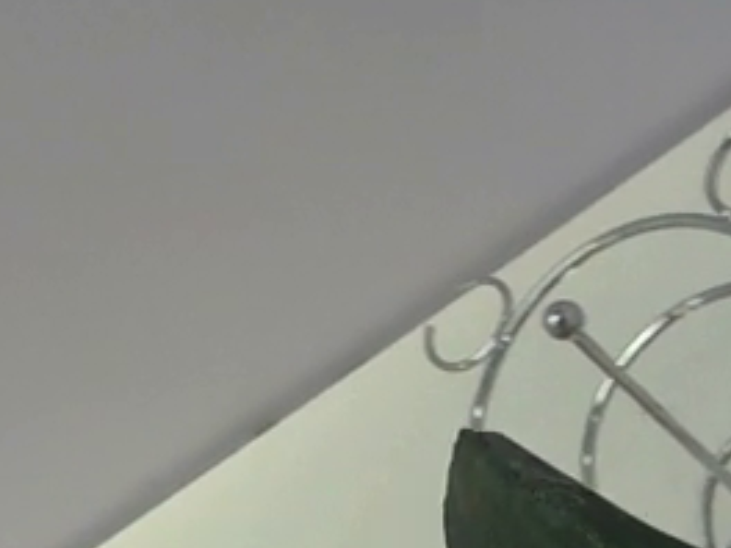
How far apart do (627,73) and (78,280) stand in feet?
1.269

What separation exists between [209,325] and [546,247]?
0.245 metres

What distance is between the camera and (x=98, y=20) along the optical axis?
27.09 inches

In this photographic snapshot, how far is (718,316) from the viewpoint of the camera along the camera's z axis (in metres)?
0.754

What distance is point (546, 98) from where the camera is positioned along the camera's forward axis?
31.78 inches

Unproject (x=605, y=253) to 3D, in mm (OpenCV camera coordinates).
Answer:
(155, -13, 833)

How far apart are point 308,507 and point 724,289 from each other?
32.5 cm

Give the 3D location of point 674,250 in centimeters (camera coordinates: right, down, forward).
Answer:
(19.2, -1.5, 80.1)

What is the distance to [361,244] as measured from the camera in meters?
0.854

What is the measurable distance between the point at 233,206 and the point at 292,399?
0.204m

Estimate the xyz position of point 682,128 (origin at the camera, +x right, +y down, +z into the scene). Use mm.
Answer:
(209, -97, 850)

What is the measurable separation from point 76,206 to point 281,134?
14.1 cm

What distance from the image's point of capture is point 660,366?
76.0 cm

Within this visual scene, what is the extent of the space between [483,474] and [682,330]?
65.6 cm

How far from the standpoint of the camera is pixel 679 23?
79.2 cm

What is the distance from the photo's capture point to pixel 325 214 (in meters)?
0.828

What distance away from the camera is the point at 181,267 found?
0.828 m

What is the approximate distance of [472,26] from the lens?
29.75 inches
